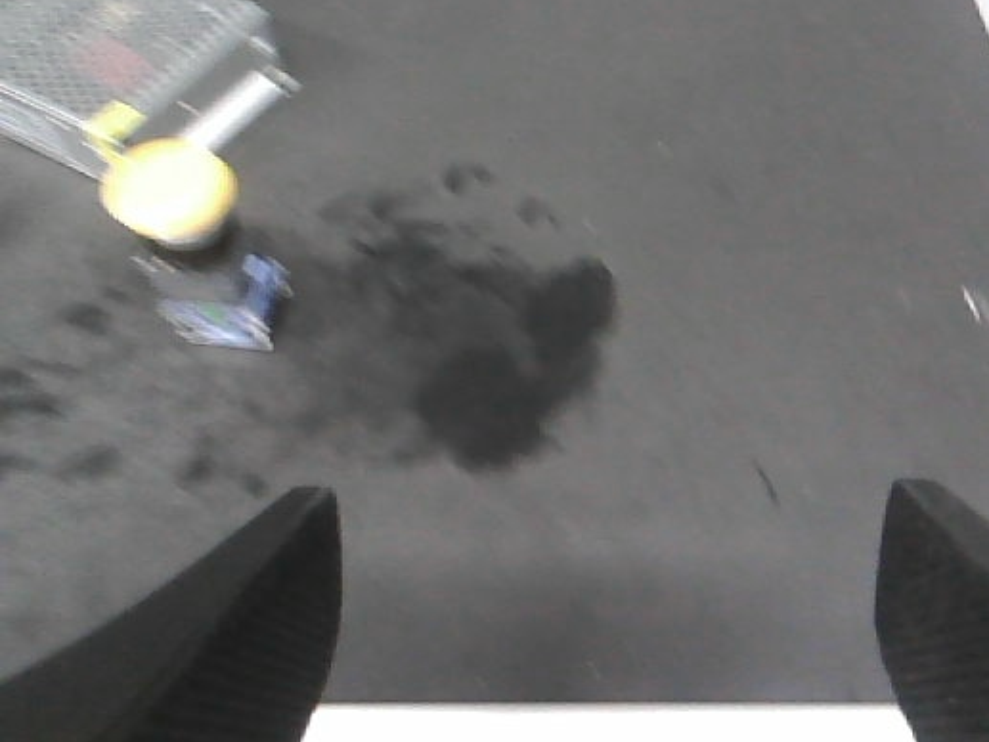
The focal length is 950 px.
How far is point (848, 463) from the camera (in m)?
0.348
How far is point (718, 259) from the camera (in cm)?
40.5
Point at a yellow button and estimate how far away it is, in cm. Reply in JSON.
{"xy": [173, 192], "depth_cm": 32.2}
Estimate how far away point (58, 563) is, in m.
0.322
